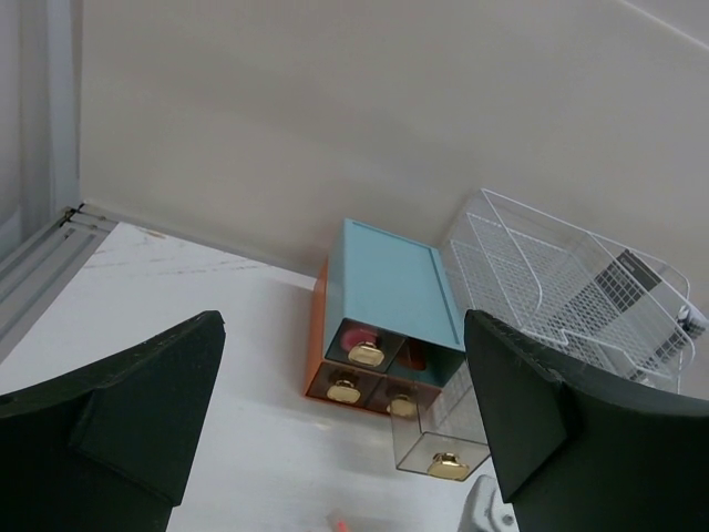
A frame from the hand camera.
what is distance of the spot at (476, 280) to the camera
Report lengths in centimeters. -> 66.0
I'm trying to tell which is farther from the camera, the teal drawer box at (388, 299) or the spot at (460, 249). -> spot at (460, 249)
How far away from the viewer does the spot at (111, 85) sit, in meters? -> 0.607
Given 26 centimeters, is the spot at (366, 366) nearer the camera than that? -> No
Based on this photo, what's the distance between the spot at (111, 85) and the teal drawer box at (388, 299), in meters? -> 0.493
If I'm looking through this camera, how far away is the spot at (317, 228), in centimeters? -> 74.5
